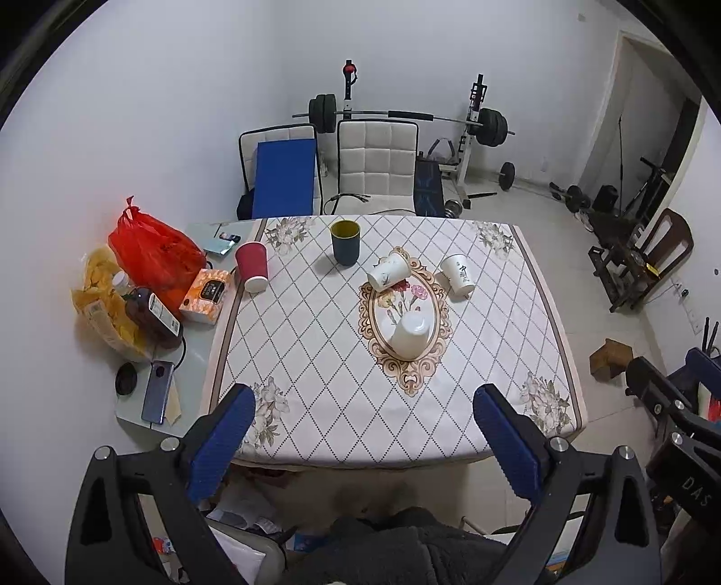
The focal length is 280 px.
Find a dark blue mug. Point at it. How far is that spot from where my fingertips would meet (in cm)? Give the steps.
Where the fingertips would meet: at (362, 373), depth ≈ 13.1 cm
Dark blue mug: at (345, 242), depth ≈ 66.4 cm
Forward = object depth - fingertip depth = 66.4 - 13.1 = 53.3 cm
Right of the fingertips ≈ -4.2 cm
Down from the fingertips ≈ -18.1 cm
Straight-line distance = √(forward² + right² + down²) = √(53.3² + (-4.2)² + (-18.1)²) = 56.4 cm
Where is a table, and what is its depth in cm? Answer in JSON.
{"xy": [536, 315], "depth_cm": 64.2}
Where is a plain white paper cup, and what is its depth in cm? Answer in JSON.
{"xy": [409, 335], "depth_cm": 52.8}
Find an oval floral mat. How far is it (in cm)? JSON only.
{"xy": [376, 333], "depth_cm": 61.5}
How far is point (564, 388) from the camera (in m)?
0.517
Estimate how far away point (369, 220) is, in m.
0.845
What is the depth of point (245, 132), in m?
1.160
